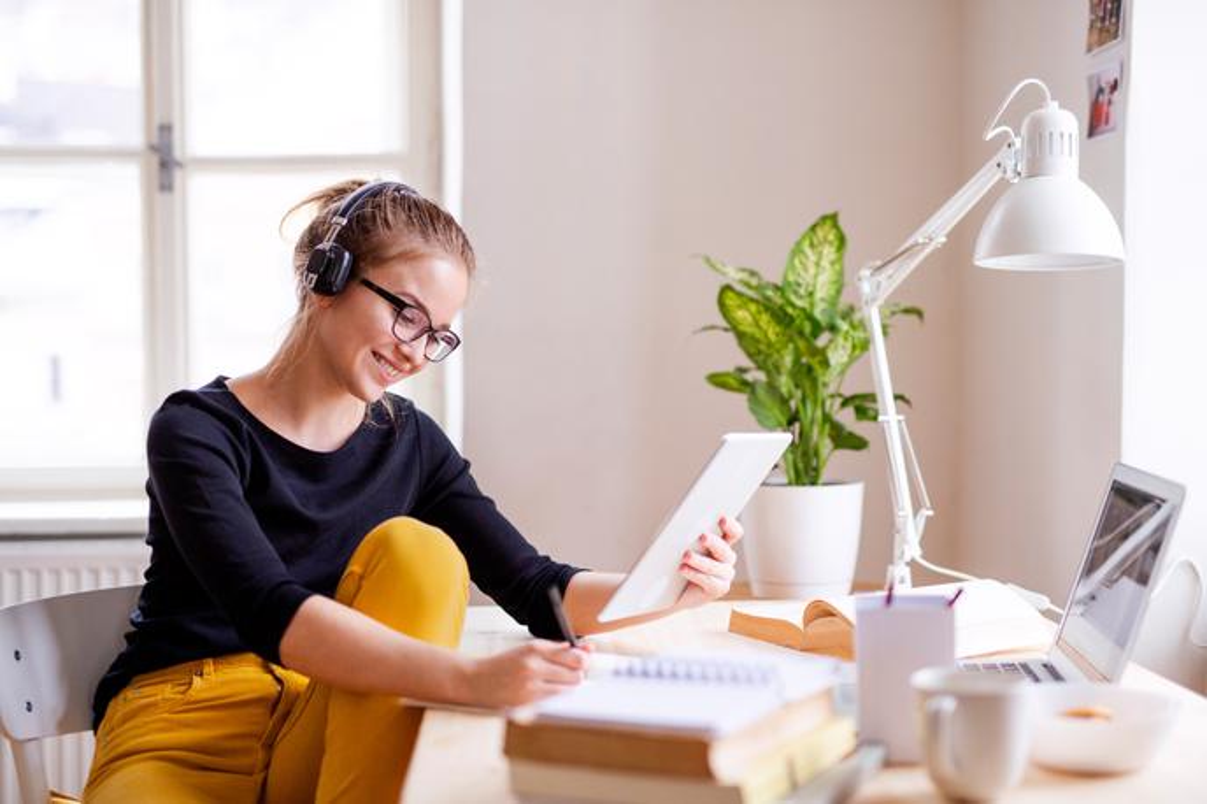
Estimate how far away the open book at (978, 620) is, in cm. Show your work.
Endpoints: (733, 634), (1050, 607)
Real size: about 34.1 cm
Apparent size = sqrt((1050 - 733)^2 + (634 - 607)^2) = 318 px
Focal length: about 1320 px
Depth = focal length * real size / apparent size = 1320 * 34.1 / 318 = 141.5 cm
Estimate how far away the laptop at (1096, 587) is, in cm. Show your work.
Endpoints: (1179, 484), (1030, 682)
Real size: about 21.4 cm
Apparent size = sqrt((1179 - 1030)^2 + (682 - 484)^2) = 248 px
Depth = focal length * real size / apparent size = 1320 * 21.4 / 248 = 113.9 cm
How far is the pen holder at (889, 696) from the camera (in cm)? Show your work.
Endpoints: (907, 592), (907, 763)
Real size: about 12.1 cm
Apparent size = 763 - 592 = 171 px
Depth = focal length * real size / apparent size = 1320 * 12.1 / 171 = 93.4 cm
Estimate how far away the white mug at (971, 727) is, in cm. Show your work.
Endpoints: (971, 669), (971, 803)
Real size: about 8.3 cm
Apparent size = 803 - 669 = 134 px
Depth = focal length * real size / apparent size = 1320 * 8.3 / 134 = 81.8 cm
